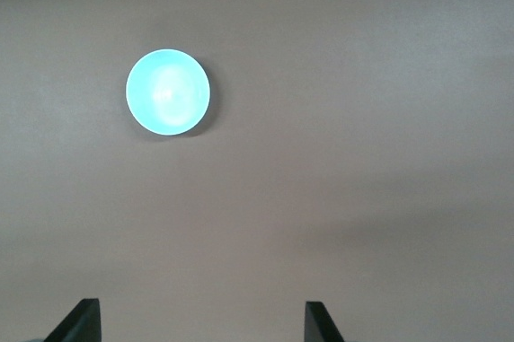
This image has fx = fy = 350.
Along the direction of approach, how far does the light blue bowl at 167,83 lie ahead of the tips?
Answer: Approximately 385 mm.
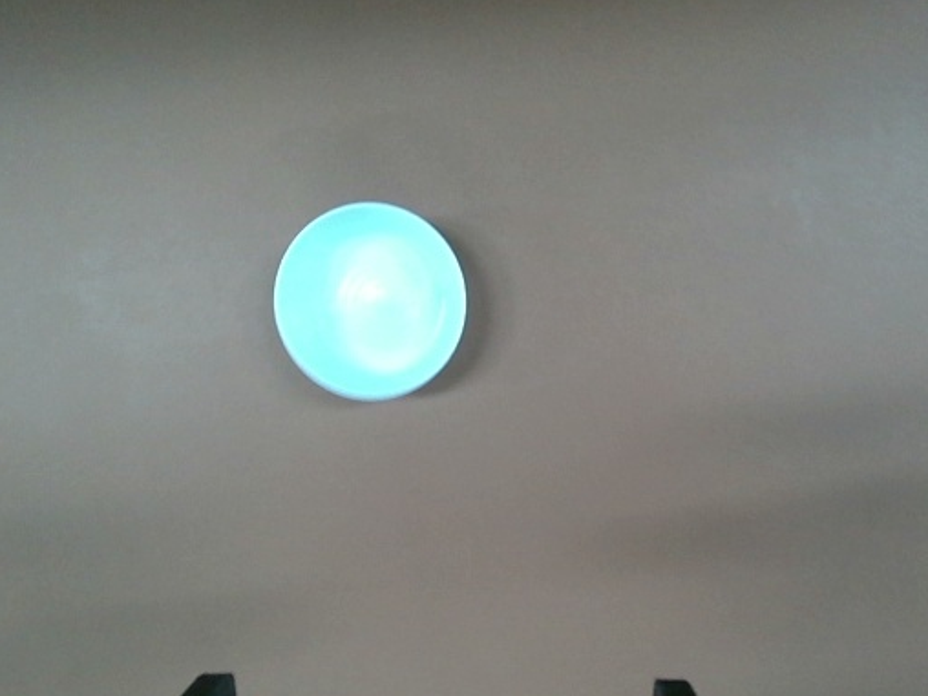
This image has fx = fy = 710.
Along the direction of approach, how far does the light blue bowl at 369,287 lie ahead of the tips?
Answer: Approximately 323 mm.
